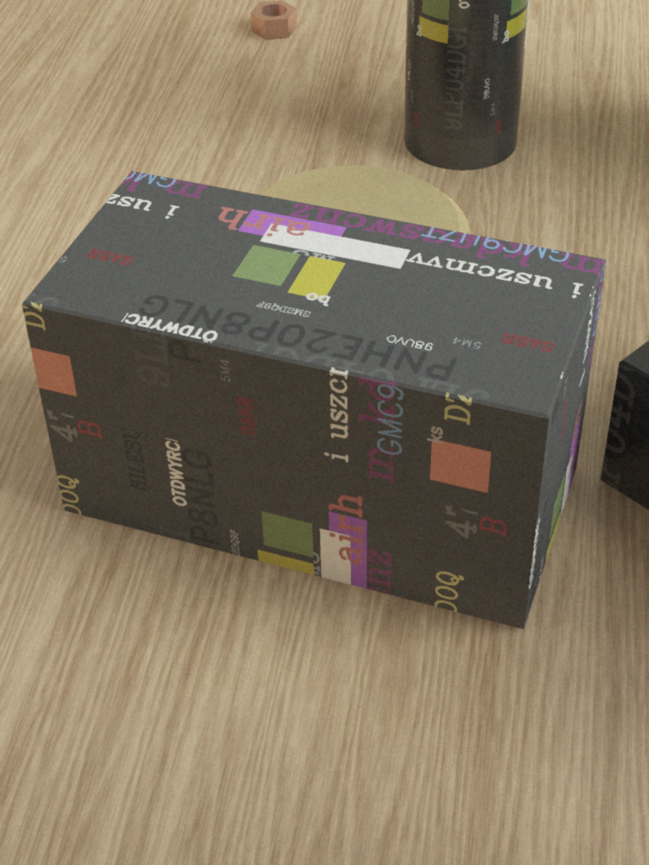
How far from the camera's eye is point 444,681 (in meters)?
0.402

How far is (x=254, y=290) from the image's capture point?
39.8cm

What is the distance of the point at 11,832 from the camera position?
370 mm

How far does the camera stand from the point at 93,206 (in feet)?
1.905

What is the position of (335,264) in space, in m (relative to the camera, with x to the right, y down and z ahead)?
(0.003, -0.048, 0.406)

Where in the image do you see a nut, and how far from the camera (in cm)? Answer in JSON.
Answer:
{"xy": [274, 19], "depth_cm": 67.5}

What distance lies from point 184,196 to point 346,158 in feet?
0.602

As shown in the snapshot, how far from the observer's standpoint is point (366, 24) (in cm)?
69.1

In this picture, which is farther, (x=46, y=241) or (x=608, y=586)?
(x=46, y=241)

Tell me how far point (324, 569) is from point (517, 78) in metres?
0.251

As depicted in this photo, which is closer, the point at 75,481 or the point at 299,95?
the point at 75,481

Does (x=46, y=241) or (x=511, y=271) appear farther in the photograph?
(x=46, y=241)

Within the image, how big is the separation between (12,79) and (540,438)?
392 millimetres

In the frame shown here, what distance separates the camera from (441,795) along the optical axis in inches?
14.77

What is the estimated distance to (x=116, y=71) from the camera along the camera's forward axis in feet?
2.172

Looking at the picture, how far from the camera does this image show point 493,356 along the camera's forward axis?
1.231 feet

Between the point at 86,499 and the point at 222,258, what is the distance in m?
0.091

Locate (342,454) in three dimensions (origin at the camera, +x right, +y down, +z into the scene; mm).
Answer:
(5, 6, 392)
